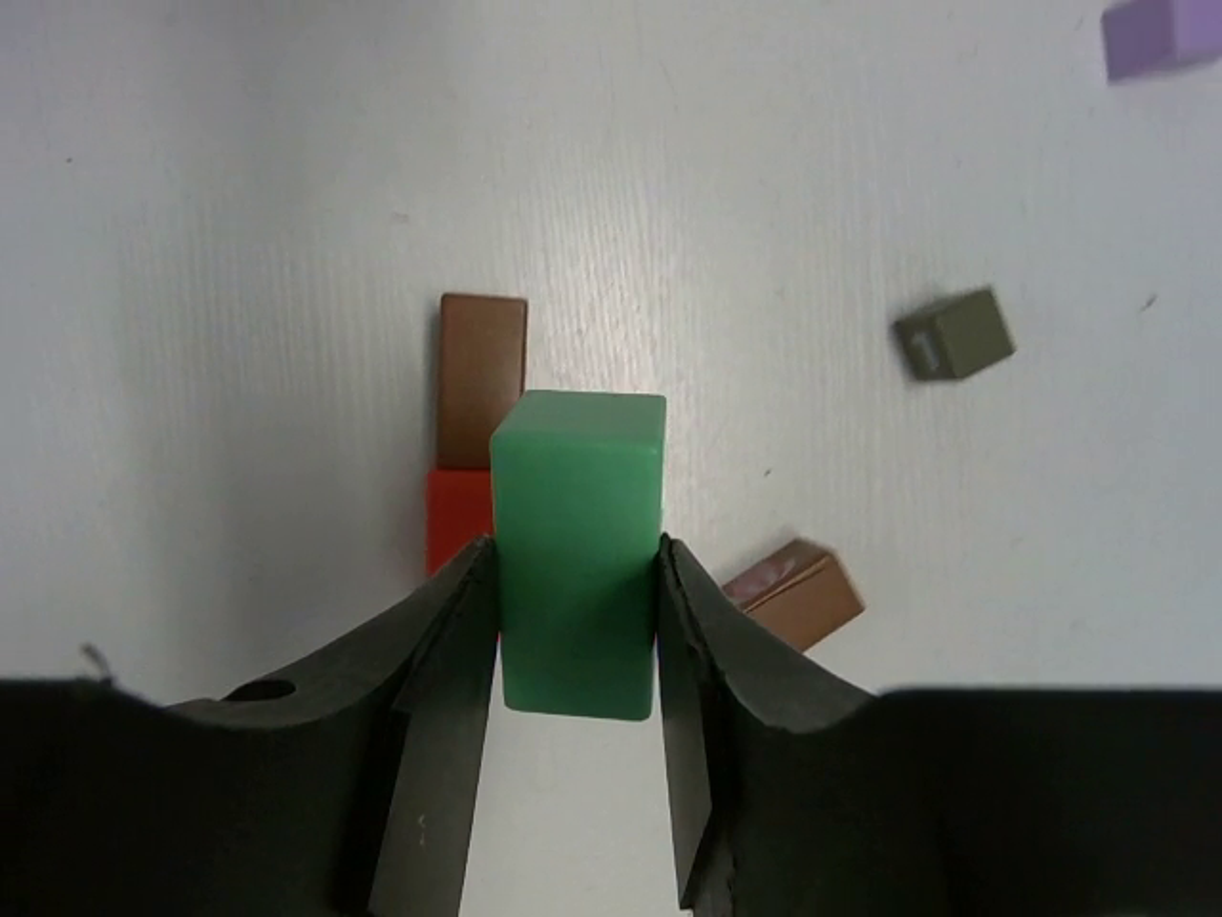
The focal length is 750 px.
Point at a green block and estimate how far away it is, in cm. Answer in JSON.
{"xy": [577, 554], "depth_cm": 13.5}
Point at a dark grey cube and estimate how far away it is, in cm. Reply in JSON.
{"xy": [955, 339], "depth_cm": 29.0}
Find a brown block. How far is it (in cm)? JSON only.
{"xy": [800, 595], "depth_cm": 28.6}
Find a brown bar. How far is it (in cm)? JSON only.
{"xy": [482, 352], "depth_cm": 25.7}
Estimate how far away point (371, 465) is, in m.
0.28
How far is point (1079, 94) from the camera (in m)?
0.32
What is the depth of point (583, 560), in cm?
13.5
